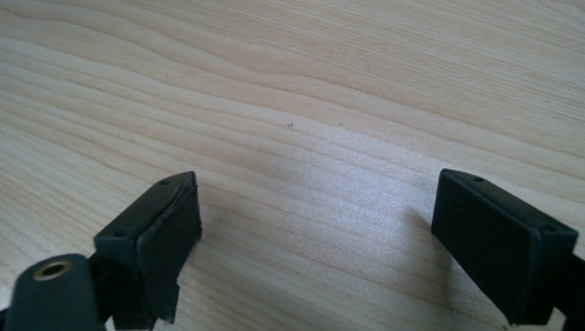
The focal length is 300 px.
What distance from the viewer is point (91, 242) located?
0.333 ft

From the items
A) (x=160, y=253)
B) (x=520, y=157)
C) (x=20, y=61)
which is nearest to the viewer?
(x=160, y=253)

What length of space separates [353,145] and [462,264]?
5.7cm

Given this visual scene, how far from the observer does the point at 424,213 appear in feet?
0.346

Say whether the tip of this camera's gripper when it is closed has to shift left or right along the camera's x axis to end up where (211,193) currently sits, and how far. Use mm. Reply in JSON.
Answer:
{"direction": "left", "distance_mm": 38}

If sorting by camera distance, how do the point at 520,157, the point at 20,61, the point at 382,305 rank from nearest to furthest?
the point at 382,305
the point at 520,157
the point at 20,61

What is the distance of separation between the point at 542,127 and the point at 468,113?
0.097 ft

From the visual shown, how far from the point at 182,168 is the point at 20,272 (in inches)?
2.37

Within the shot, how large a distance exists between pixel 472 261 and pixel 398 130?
0.204 feet

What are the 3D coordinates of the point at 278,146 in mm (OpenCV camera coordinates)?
(-6, -7, 119)

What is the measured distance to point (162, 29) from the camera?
6.03 inches

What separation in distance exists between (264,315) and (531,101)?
139mm

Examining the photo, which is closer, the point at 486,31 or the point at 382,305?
the point at 382,305

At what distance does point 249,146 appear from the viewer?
11.9 centimetres

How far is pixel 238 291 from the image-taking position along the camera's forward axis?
94mm

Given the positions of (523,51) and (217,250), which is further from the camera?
(523,51)

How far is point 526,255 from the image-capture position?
58 mm

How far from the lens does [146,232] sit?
6.0 cm

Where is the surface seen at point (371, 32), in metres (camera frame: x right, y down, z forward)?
(0.040, -0.067, 0.151)

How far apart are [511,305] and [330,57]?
0.117 metres

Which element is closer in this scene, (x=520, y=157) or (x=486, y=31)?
(x=520, y=157)

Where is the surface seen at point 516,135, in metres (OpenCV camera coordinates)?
(0.091, -0.012, 0.121)

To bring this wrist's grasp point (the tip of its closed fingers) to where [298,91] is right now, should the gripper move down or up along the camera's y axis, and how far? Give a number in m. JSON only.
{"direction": "up", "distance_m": 0.039}

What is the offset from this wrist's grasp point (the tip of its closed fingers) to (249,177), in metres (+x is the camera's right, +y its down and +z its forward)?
(-0.025, -0.002, 0.001)

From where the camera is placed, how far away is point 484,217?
6.8cm

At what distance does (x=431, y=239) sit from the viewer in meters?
0.101

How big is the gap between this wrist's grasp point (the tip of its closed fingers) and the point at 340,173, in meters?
0.010
